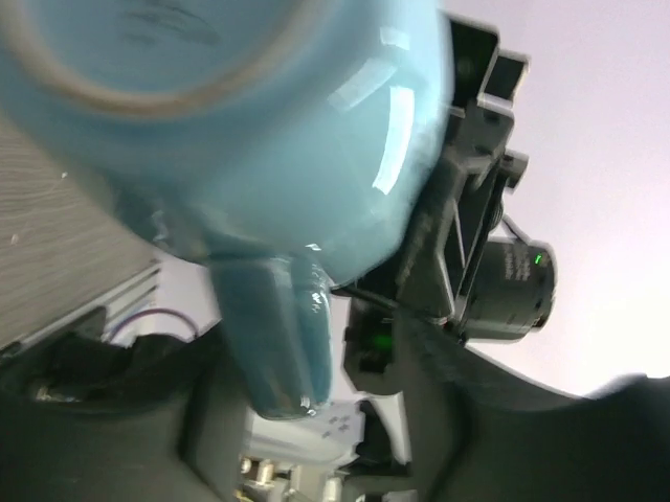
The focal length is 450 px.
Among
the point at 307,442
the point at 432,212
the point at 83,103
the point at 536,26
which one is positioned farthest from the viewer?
the point at 536,26

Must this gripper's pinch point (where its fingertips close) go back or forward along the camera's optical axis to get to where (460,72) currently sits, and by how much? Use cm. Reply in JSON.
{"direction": "forward", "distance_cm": 8.4}

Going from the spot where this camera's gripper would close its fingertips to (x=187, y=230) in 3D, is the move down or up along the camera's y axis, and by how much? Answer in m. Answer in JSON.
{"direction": "up", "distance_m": 0.022}

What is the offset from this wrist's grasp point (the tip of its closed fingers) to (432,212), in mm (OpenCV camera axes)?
(37, -32, 9)

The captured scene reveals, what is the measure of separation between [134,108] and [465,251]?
0.516 feet

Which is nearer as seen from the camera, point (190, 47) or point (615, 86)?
point (190, 47)

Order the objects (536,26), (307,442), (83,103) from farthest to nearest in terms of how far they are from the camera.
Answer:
(536,26) → (307,442) → (83,103)

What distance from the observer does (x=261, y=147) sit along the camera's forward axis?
0.063m

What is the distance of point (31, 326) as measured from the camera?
0.419 meters

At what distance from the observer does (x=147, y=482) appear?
62 mm

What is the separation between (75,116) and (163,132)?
13mm

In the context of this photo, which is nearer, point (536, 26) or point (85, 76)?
point (85, 76)

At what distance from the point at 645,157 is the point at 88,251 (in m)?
0.869

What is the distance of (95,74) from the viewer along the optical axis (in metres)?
0.064

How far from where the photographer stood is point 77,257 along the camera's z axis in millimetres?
478

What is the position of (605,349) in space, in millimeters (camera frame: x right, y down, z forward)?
(503, 184, 836)

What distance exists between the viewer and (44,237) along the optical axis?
40.7 cm

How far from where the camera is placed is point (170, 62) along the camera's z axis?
0.213 feet

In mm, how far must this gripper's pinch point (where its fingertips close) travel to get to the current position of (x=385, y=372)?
175

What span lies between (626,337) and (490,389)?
927 mm

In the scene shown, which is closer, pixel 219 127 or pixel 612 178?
pixel 219 127

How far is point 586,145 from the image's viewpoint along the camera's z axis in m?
0.768

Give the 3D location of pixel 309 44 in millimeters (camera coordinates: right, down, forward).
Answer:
(-4, -30, 65)

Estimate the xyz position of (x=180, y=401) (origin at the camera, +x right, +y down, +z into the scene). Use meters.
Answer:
(-0.025, 0.024, 0.072)

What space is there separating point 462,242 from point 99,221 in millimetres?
453

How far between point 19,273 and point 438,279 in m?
0.374

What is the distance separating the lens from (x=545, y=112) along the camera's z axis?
75.6 centimetres
